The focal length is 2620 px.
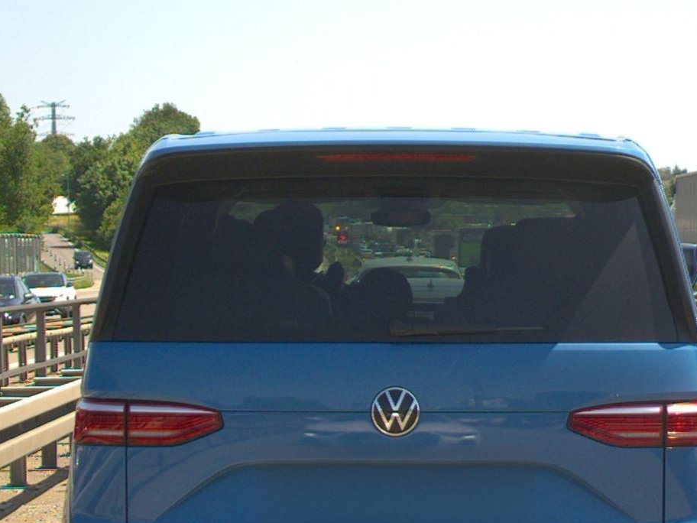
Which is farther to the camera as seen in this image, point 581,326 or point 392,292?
point 392,292

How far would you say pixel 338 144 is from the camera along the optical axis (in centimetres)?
743

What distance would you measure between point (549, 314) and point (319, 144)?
88 centimetres

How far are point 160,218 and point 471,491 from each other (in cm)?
112

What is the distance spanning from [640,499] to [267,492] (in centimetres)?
100

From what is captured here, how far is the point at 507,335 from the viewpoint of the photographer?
7139 mm

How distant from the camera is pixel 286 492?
702 centimetres

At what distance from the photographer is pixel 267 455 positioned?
6.98 meters

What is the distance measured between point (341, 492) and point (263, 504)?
0.21m

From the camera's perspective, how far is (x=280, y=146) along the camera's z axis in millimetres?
7684

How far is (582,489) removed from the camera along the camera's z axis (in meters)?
6.99

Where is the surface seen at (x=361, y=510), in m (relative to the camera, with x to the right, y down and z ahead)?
(0.03, 0.66, 6.99)

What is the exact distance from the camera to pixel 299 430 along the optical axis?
6943 millimetres

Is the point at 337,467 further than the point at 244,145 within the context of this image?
No

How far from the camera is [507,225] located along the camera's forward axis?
7.08 m

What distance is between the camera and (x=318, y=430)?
695cm

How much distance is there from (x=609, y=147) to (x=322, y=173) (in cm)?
107

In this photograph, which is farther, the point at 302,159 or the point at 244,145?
the point at 244,145

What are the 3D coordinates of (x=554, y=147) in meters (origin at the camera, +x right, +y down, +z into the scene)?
(0.61, -0.34, 7.72)

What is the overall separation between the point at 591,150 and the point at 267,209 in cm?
96

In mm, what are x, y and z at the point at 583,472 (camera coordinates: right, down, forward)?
(626, 557, 6954)
